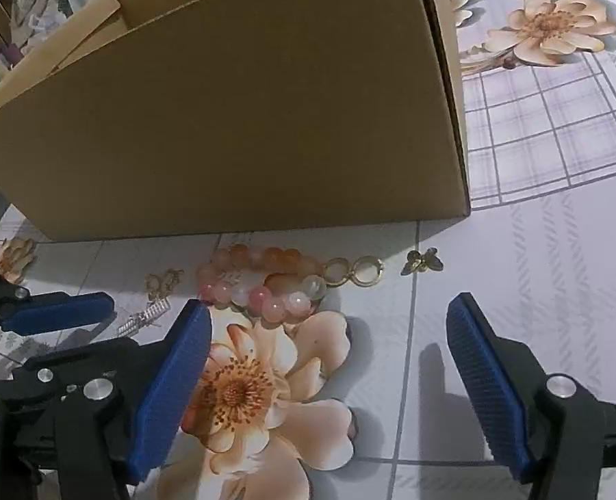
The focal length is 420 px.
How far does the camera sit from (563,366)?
110mm

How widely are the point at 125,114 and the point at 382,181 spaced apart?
10.3cm

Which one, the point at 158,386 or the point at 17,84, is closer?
the point at 158,386

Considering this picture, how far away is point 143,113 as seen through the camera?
144 mm

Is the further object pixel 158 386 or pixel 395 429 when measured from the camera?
pixel 395 429

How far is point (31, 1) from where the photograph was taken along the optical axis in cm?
148.5

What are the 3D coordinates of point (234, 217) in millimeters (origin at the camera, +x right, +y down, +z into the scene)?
(-35, -15, 196)

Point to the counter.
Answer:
(604, 228)

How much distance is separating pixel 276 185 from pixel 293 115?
4.0 cm

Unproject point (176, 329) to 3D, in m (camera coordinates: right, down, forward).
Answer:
(-0.034, 0.021, 0.106)

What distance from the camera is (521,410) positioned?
2.76 inches

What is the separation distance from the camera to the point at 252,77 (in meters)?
0.12

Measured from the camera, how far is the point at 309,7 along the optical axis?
0.10 metres

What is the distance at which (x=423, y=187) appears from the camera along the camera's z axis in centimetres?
15.2

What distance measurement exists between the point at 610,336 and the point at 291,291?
0.390ft

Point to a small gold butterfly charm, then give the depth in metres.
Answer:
[420,260], 0.159 metres

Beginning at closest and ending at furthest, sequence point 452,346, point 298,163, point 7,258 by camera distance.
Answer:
point 452,346
point 298,163
point 7,258

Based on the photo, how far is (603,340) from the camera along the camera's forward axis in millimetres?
106

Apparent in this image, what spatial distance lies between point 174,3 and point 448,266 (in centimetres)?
33.0
